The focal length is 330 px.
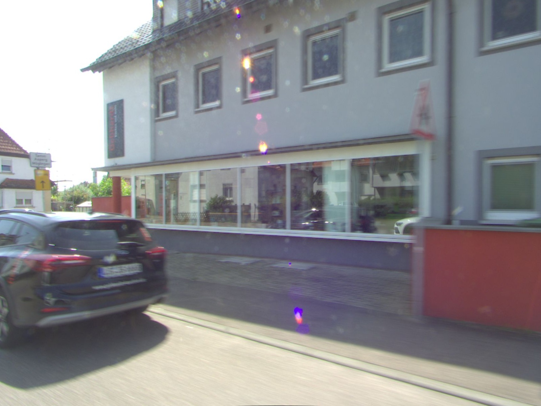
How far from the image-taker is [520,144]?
6055 millimetres

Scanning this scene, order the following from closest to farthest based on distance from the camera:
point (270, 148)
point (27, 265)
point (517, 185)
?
1. point (27, 265)
2. point (517, 185)
3. point (270, 148)

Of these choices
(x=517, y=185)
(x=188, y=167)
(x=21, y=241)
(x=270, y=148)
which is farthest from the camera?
(x=188, y=167)

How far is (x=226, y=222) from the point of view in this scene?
1030 centimetres

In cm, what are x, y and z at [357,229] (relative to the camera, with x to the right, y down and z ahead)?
(202, 59, 766)

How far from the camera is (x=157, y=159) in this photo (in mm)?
11718

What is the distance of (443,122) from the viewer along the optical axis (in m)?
6.74

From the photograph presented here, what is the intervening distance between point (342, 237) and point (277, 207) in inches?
127

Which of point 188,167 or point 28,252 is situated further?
point 188,167

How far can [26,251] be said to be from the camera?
3.76 meters

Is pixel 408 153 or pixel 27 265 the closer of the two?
pixel 27 265

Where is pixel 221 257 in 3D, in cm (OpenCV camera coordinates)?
(-139, 150, 948)

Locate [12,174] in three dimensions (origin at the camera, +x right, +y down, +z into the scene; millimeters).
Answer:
(-22504, -2403, 29389)

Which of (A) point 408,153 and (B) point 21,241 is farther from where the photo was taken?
(A) point 408,153

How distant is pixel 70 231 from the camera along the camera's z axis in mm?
3723

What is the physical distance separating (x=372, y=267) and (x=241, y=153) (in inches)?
173

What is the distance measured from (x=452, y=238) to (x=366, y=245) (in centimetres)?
342

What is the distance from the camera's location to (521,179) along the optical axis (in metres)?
6.16

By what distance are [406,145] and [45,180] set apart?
34.8 ft

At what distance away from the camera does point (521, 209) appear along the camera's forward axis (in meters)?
6.13

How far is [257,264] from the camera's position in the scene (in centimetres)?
823

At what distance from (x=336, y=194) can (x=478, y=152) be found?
3058mm

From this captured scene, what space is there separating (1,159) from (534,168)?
36.0 m
